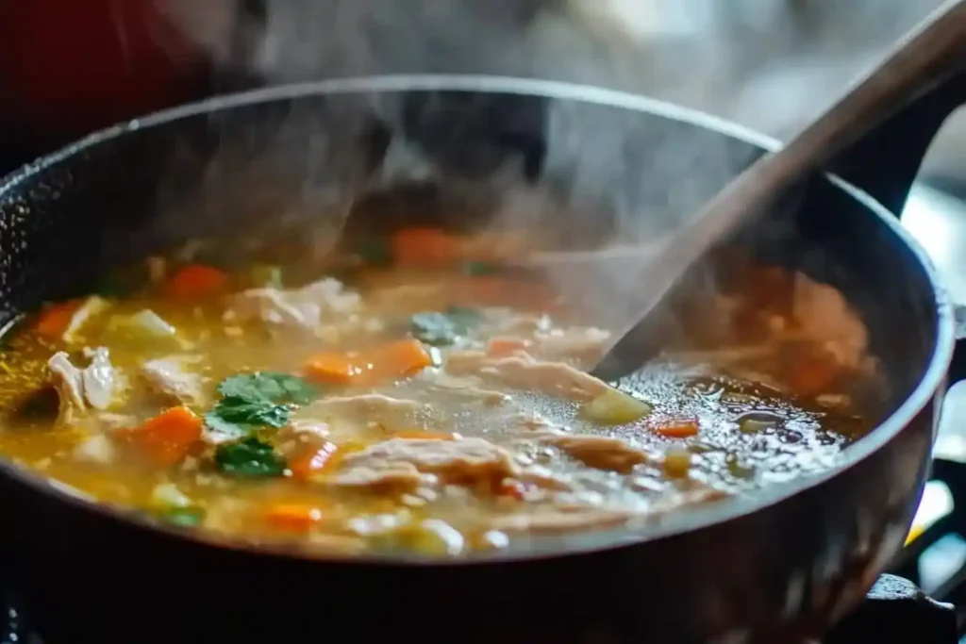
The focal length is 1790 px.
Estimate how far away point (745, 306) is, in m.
0.55
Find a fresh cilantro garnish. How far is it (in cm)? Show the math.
Location: (257, 402)
Edges: (205, 419), (313, 387)
Apparent size = √((313 − 205)² + (419 − 387)²) = 113 px
Actual size ≈ 3.2 cm
Distance = focal length × actual size ÷ apparent size = 1790 × 3.2 ÷ 113 = 50.7 cm
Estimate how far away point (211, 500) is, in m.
0.46
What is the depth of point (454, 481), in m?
0.46
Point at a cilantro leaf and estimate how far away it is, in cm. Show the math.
Location: (269, 388)
Edges: (219, 385), (318, 392)
Apparent size = √((318 − 219)² + (392 − 385)²) = 99 px
Actual size ≈ 2.8 cm
Distance = focal length × actual size ÷ apparent size = 1790 × 2.8 ÷ 99 = 50.6 cm
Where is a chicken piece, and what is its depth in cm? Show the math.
Location: (425, 464)
Edges: (328, 479), (512, 459)
Apparent size = √((512 − 328)² + (479 − 459)²) = 185 px
Actual size ≈ 4.7 cm
Distance = focal length × actual size ÷ apparent size = 1790 × 4.7 ÷ 185 = 45.5 cm
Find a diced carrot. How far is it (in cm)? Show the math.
Location: (370, 364)
Edges: (306, 372), (430, 355)
Apparent size = √((430 − 306)² + (372 − 355)²) = 125 px
Actual size ≈ 3.7 cm
Distance = focal length × actual size ÷ apparent size = 1790 × 3.7 ÷ 125 = 53.0 cm
